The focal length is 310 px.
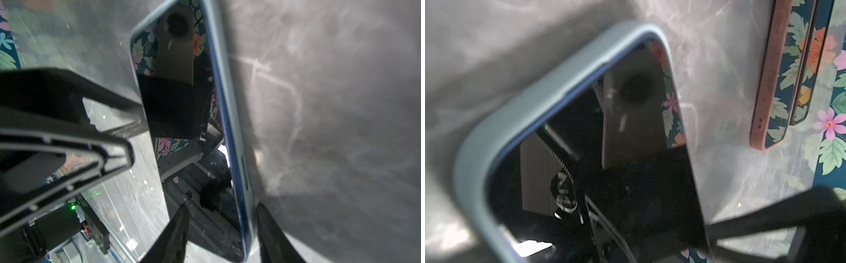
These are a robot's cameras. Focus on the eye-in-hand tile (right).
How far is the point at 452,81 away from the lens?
0.064 m

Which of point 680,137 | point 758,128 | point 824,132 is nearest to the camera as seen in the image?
point 680,137

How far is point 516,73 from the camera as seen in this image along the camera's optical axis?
75 mm

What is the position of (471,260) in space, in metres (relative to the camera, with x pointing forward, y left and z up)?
(0.074, 0.041, -0.030)

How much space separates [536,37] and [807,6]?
0.786 feet

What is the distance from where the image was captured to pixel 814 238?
0.535 feet

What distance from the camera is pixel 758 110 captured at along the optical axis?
23.1 centimetres

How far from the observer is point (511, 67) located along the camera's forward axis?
0.242 feet

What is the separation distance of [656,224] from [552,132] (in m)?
0.053

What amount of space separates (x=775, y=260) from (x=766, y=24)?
144 mm

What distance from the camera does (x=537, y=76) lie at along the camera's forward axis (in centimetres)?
8.0

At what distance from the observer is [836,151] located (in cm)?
65.6

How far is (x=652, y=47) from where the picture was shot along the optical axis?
95mm

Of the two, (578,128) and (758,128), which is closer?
(578,128)

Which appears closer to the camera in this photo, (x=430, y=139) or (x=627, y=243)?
(x=430, y=139)

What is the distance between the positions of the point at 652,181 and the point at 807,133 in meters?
0.434

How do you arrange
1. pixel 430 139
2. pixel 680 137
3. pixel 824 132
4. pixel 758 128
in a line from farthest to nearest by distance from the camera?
pixel 824 132 → pixel 758 128 → pixel 680 137 → pixel 430 139

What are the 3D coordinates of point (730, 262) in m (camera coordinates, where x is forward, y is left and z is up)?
(0.176, -0.053, -0.070)

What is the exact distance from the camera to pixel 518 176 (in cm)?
7.0

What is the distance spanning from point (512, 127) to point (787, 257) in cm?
17.5

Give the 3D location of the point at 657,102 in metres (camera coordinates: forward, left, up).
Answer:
(0.100, -0.007, 0.009)
